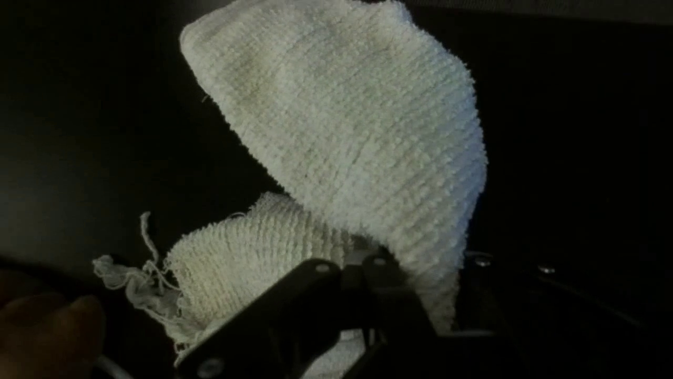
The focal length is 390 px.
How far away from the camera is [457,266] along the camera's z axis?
0.416 feet

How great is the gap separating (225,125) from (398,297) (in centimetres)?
17.4

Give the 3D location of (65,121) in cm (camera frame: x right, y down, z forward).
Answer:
(-16.1, -4.2, 22.9)

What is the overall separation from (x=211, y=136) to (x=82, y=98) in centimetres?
7.8

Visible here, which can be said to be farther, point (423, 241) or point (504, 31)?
point (504, 31)

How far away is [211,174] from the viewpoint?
0.770 feet

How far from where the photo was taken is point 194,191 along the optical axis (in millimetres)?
234

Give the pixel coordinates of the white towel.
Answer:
(357, 126)

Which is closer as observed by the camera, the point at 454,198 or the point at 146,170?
the point at 454,198

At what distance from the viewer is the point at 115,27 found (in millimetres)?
232

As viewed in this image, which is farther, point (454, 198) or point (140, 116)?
point (140, 116)

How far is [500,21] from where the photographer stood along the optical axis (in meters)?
0.25

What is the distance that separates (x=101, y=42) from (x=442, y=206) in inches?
8.83

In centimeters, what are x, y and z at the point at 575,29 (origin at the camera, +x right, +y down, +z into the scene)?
(15.7, -10.8, 25.6)

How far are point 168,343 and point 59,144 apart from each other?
13.5 cm

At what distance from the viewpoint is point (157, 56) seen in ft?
0.77

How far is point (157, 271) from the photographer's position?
0.753 feet

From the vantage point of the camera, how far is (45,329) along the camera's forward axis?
0.21 metres
